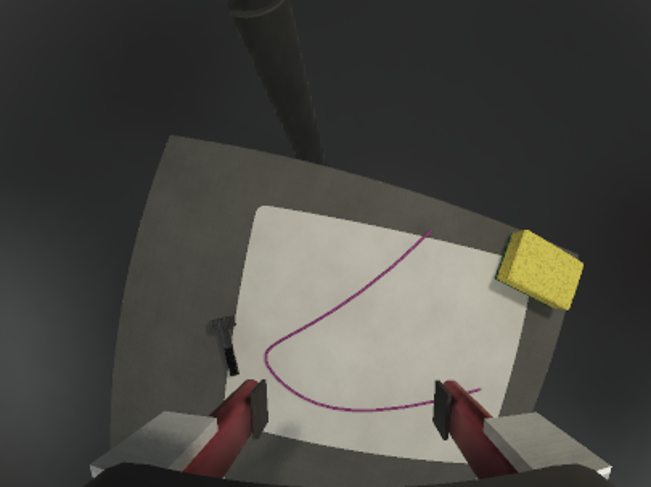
Teleop check: in the wrist view, should I jog up or down to line up with the sponge, and how far in millimetres? up by 70 millimeters
What is the depth value of the sponge in millimetres? around 327 millimeters
I want to know the distance between the gripper fingertips and the bolt. [millimetres] around 234 millimeters
